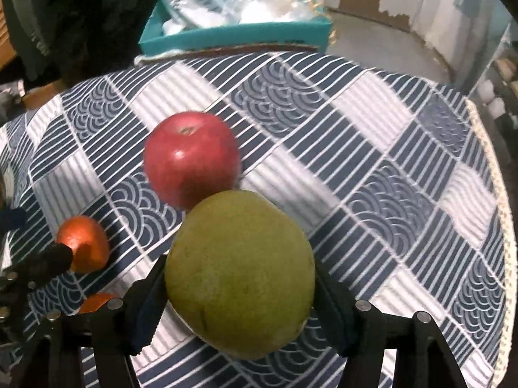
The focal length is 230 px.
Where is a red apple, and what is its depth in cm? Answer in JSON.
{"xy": [191, 159], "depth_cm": 12.9}
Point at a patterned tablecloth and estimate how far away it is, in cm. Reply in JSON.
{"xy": [377, 155], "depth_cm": 17.9}
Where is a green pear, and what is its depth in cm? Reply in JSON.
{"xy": [239, 272], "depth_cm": 7.5}
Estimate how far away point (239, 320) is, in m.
0.072
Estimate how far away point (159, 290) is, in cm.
8.9
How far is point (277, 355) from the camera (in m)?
0.131
